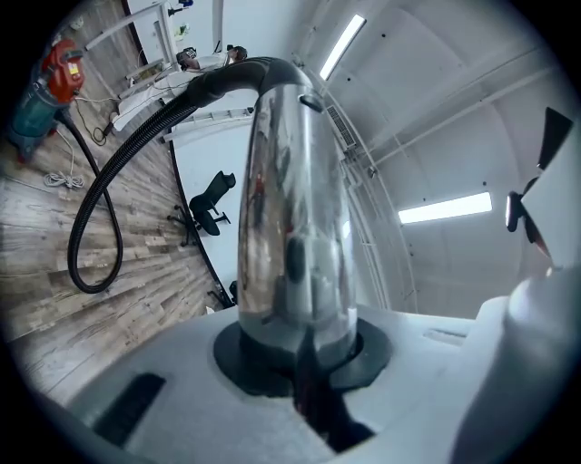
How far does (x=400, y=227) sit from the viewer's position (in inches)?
89.12

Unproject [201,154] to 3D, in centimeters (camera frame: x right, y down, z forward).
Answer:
(-177.3, -143.6, 210.3)

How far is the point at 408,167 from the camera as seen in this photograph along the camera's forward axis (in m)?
1.687

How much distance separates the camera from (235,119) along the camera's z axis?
2.153m

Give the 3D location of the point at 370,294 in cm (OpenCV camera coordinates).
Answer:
(170.2, 145.8, 270.5)

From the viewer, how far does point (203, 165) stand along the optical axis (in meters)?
2.114

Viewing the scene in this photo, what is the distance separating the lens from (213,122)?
2.017 metres

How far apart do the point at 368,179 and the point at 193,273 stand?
9.832ft

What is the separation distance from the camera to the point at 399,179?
1937 mm

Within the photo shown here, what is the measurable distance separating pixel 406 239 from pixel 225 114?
14.748ft

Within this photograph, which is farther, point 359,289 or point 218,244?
point 359,289

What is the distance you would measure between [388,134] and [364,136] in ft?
1.663

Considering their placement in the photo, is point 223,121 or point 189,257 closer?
point 189,257

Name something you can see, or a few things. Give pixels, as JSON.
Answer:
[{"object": "chrome tube", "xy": [290, 208]}, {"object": "hose", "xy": [101, 200]}]

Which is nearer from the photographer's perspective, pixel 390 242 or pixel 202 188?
pixel 202 188

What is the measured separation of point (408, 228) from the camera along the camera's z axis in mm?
2243

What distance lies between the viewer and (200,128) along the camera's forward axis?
77.77 inches

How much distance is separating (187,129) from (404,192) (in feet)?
13.652
